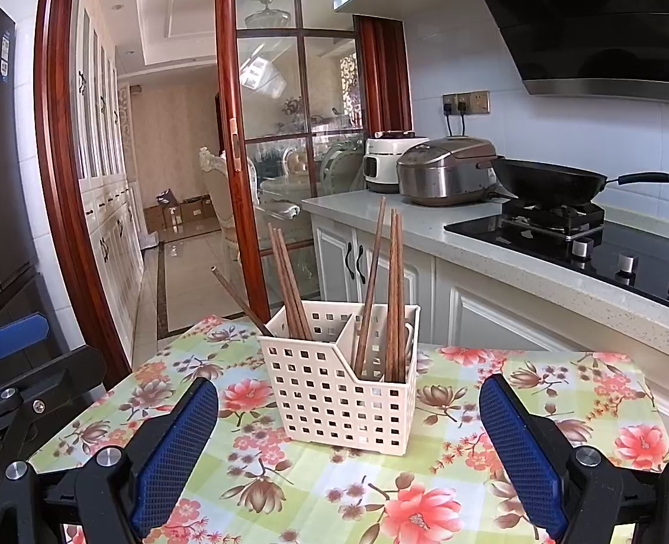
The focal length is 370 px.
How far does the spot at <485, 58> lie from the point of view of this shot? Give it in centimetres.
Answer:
111.7 centimetres.
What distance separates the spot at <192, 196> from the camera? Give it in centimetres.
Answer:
563.1 centimetres.
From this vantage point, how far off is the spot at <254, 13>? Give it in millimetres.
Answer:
1288 millimetres.
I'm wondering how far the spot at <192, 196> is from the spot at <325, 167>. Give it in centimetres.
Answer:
464.4 centimetres.
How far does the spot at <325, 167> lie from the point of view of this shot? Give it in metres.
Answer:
1.664 metres.
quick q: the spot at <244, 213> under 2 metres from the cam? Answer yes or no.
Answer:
Yes.
